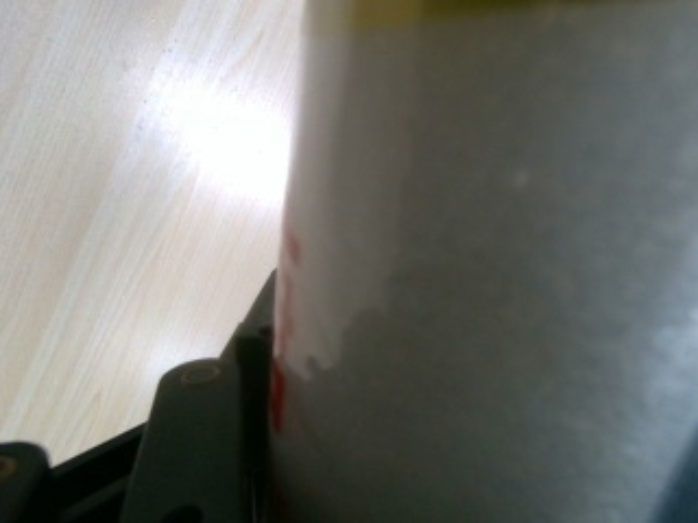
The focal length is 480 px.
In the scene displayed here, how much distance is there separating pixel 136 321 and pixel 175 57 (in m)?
0.16

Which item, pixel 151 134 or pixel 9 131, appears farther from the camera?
pixel 151 134

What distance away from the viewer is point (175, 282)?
1.084 ft

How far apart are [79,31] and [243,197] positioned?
0.20 m

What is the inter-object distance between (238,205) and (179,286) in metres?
0.08

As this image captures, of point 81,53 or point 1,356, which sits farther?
point 1,356

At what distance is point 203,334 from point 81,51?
0.28m

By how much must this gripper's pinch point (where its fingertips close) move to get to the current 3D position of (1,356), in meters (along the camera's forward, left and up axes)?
(0.100, 0.165, -0.035)

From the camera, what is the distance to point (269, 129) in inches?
14.22

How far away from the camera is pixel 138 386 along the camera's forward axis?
0.35m

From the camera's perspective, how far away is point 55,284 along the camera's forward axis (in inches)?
8.76

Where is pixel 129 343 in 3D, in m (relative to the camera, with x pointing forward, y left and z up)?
(0.307, 0.138, -0.052)

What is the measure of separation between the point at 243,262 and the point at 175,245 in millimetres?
127

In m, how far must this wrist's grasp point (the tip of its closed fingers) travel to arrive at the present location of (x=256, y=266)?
0.37

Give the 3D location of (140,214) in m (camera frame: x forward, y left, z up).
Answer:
(0.258, 0.111, 0.025)

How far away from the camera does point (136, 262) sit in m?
0.28

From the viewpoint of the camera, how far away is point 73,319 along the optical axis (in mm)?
245

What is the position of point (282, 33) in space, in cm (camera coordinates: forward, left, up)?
(31.7, 4.4, 15.2)

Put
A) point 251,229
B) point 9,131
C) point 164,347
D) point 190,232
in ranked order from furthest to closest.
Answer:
1. point 251,229
2. point 164,347
3. point 190,232
4. point 9,131

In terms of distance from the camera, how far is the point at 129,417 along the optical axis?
35.6 centimetres

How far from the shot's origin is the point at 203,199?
0.32m

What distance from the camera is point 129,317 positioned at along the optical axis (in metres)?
0.29

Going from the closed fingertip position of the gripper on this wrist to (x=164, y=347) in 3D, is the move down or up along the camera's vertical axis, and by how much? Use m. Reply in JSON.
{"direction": "down", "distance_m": 0.058}

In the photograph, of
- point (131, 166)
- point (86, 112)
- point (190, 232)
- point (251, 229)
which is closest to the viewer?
point (86, 112)
